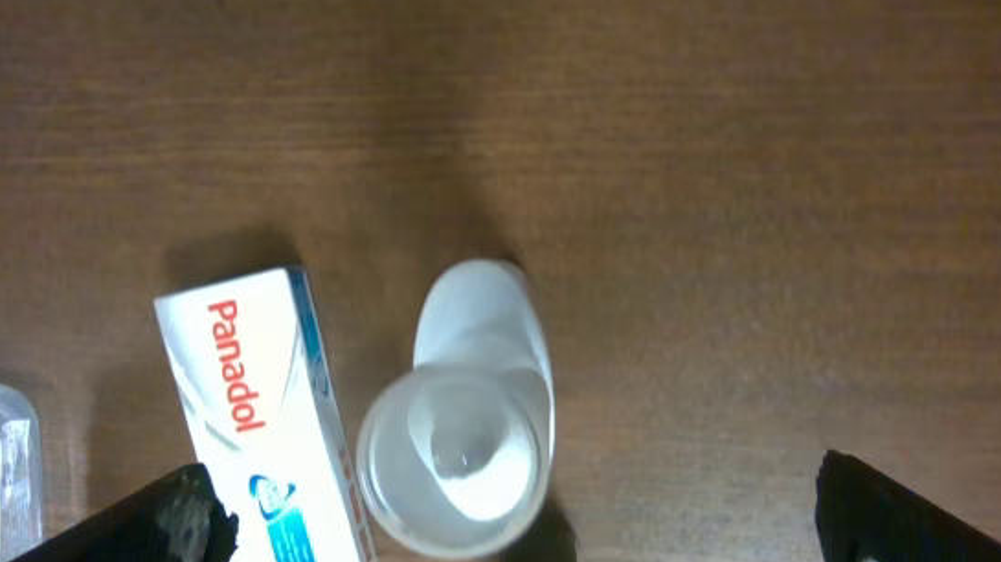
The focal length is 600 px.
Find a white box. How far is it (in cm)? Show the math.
Position in the image: (243, 338)
Edges: (199, 460), (341, 424)
Size in pixels = √((341 − 199)² + (460 − 424)²) = 146 px
Real size ≈ 5.1 cm
Depth = focal length × real size / size in pixels = 600 × 5.1 / 146 = 21.0 cm
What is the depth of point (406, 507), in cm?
9.1
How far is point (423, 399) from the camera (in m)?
0.094
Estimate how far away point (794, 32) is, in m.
0.218
